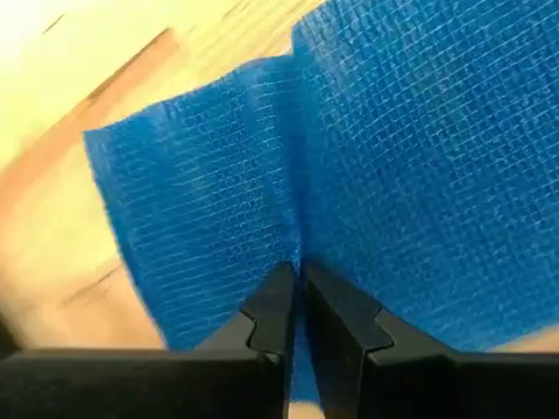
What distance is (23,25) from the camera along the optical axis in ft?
0.372

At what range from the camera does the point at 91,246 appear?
0.411ft

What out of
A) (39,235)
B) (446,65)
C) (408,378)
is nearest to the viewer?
(408,378)

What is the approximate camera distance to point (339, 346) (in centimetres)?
7.2

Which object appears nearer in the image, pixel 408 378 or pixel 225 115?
pixel 408 378

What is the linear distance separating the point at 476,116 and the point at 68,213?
0.127 metres

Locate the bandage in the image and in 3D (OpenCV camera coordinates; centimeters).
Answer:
(297, 238), at (0.5, 0.8, 11.0)

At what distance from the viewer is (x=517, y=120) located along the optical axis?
98mm

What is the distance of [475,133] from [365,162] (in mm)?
29

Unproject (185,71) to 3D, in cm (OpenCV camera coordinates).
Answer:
(-2.8, -4.0, 11.0)

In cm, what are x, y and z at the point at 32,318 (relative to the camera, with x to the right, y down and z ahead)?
(-9.1, 4.0, 13.4)

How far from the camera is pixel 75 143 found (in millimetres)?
119

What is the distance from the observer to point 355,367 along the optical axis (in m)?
0.064

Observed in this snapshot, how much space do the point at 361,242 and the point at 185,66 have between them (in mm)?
72

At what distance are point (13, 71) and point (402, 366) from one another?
0.452 ft

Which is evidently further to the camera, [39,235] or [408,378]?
[39,235]

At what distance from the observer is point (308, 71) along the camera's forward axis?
4.03 inches

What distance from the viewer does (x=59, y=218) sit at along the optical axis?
12.5 cm
